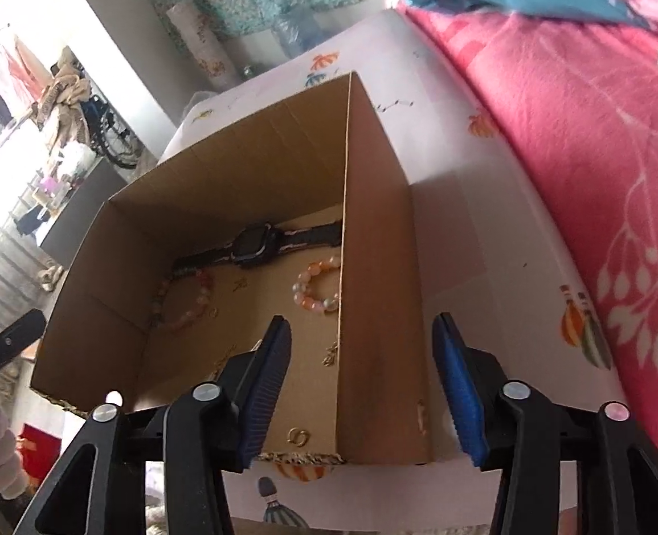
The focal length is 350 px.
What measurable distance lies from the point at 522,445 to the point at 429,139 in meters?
0.286

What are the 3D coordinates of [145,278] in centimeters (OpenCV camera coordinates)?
(-20.3, 1.5, 35.0)

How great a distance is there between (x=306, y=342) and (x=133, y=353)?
203mm

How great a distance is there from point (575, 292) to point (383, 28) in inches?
22.45

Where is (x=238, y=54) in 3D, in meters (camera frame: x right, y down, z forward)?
(-0.627, -1.368, 1.937)

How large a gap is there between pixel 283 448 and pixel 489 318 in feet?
0.507

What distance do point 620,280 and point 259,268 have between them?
0.916 ft

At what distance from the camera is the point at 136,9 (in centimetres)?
142.5

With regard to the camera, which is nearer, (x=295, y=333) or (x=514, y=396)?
(x=514, y=396)

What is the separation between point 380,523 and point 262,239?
243 millimetres

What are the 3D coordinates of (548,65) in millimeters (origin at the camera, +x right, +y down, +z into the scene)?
(212, -196, 250)

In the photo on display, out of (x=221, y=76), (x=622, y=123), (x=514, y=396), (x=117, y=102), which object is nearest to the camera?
(x=514, y=396)

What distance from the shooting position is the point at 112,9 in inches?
49.17

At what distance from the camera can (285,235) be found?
1.014 feet

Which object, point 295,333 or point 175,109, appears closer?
point 295,333

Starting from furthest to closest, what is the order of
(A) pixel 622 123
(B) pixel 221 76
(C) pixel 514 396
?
(B) pixel 221 76, (A) pixel 622 123, (C) pixel 514 396

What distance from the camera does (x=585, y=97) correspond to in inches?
8.19

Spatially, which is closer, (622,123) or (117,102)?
(622,123)

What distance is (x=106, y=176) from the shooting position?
4.654 feet

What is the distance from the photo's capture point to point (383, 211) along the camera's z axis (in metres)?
0.179

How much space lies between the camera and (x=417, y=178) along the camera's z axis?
0.277 metres

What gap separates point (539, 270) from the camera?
7.27 inches

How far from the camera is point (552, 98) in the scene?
22.7 cm
